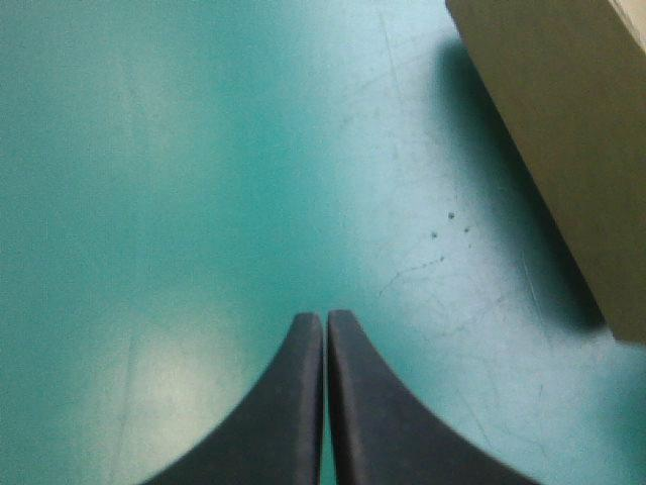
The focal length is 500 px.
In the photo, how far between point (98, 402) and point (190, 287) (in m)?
0.077

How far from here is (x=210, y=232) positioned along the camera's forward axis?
28.0cm

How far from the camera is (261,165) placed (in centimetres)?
28.4

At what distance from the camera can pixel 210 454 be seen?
0.065 m

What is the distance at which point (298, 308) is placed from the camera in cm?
26.6

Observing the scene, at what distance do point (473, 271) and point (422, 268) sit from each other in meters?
0.026

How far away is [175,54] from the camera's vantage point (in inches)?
11.95

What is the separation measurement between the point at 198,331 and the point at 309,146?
11.9cm

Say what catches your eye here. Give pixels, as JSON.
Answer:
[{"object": "point", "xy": [325, 315]}]

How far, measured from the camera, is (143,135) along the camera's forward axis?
0.296 meters

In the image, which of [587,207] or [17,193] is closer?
[587,207]

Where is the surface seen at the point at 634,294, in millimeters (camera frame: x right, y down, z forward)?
(125, 30, 199)

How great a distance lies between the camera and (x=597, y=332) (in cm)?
24.7

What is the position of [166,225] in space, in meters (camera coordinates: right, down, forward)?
(-0.087, 0.005, 0.284)

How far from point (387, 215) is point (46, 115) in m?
0.214

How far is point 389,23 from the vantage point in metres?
0.290
